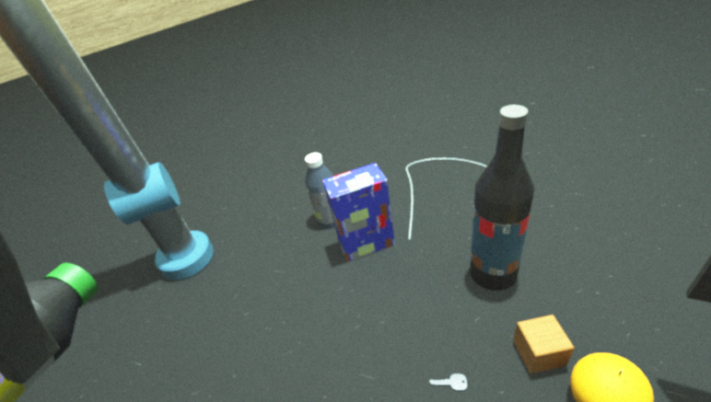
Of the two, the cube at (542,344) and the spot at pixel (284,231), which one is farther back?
spot at pixel (284,231)
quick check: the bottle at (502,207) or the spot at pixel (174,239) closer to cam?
bottle at (502,207)
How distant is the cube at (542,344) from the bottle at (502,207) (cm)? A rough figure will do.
18
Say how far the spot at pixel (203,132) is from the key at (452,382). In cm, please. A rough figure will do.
106
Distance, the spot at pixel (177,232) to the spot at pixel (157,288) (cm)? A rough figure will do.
13
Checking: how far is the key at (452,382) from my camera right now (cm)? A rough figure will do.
52
